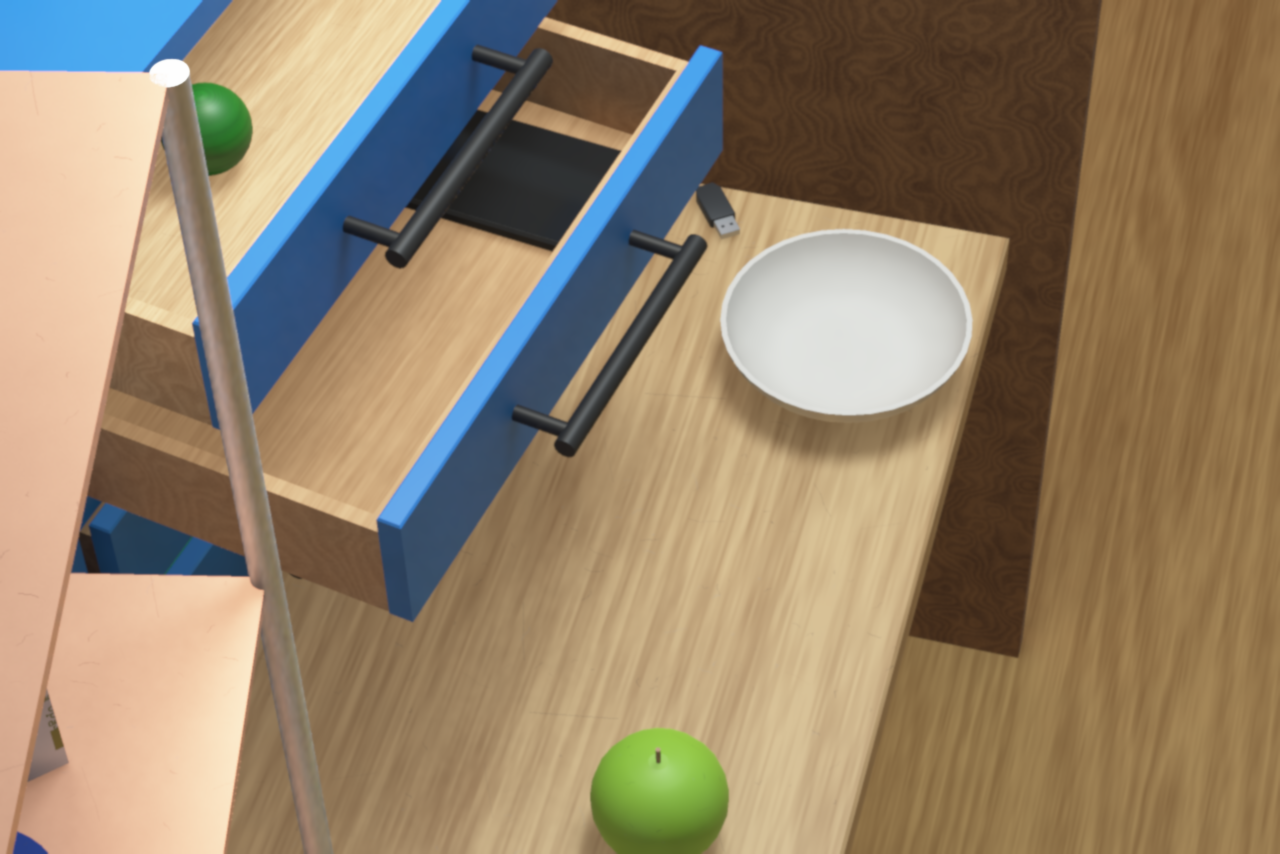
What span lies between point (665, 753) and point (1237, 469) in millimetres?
1320

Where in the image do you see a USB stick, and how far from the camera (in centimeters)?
(717, 210), 177.4 centimeters

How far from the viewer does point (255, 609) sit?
1239mm

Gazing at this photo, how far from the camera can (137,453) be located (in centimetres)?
135.2

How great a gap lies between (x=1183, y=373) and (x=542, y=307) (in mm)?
1472

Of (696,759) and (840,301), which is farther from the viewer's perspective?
(840,301)

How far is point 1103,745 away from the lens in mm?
2485

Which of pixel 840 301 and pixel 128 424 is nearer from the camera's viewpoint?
pixel 128 424

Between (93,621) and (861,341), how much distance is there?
60.1cm

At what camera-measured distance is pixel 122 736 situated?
120.0cm

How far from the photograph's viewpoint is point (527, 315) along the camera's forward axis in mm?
1372

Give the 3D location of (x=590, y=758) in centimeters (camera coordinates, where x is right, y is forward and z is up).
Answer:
(-2.5, 153.5, -16.8)

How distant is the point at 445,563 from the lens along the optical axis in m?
1.359

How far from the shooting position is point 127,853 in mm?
1165

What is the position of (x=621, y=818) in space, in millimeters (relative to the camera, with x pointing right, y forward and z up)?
(-9, 1454, -188)

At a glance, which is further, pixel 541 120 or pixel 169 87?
pixel 541 120

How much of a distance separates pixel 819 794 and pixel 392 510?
32.9 cm

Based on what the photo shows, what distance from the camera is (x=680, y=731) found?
148.3 centimetres
